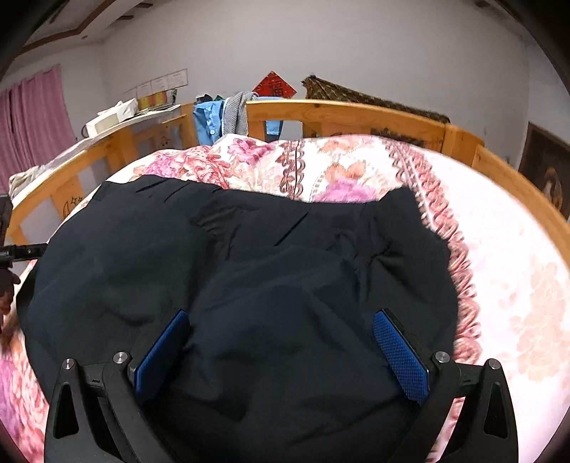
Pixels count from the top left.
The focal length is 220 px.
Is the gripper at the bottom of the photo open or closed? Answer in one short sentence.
The gripper is open.
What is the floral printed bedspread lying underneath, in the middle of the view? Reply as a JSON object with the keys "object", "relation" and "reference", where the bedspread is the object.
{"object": "floral printed bedspread", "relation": "under", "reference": "black fabric item"}
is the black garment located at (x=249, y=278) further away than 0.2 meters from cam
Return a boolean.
False
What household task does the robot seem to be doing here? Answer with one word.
Laundry
